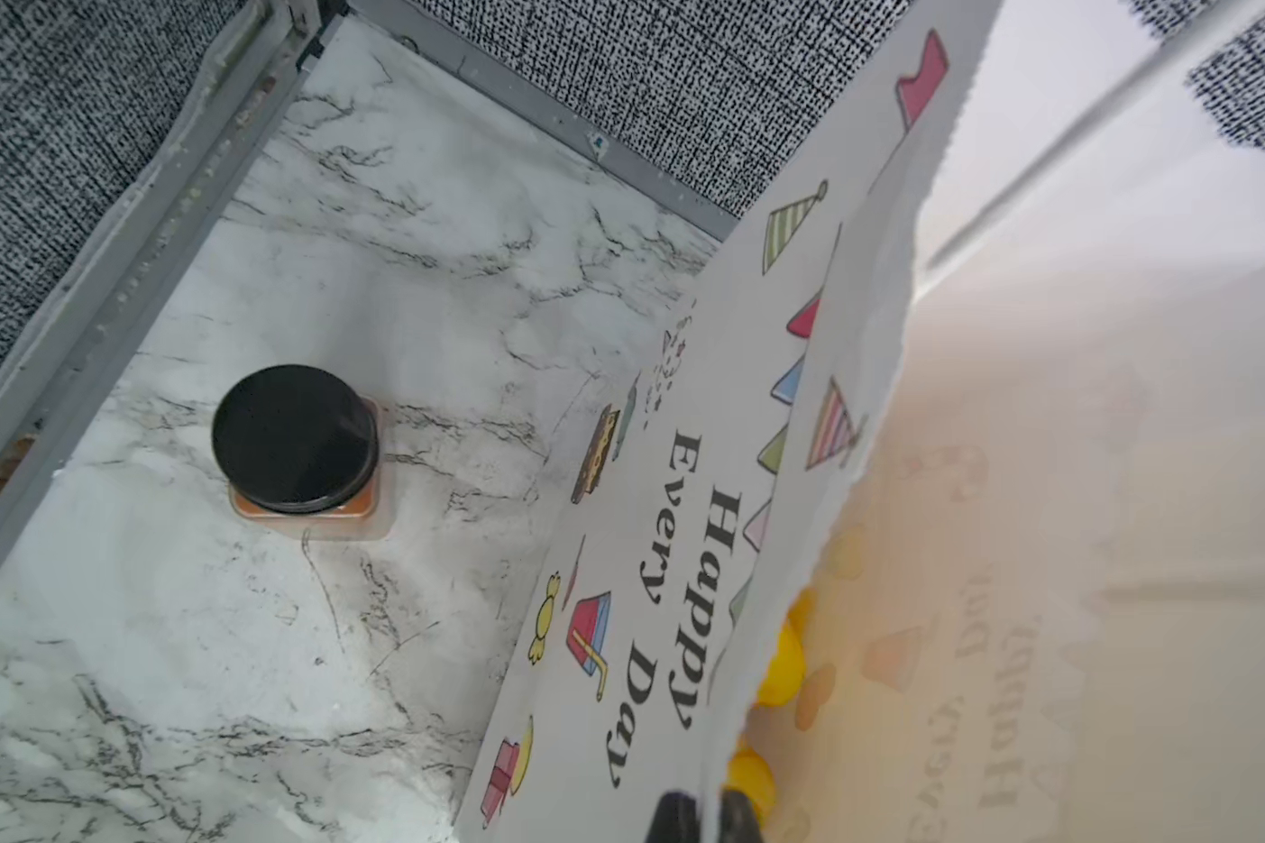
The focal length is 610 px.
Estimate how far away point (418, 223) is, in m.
0.313
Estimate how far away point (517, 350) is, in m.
0.322
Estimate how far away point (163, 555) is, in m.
0.250
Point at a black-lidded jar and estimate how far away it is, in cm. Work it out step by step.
Pixel: (295, 438)
Opposite edges: (295, 364), (295, 515)
Apparent span = 515 − 364 = 151 px
Actual span ≈ 4.4 cm
Depth = focal length × actual span / apparent span = 610 × 4.4 / 151 = 17.8 cm
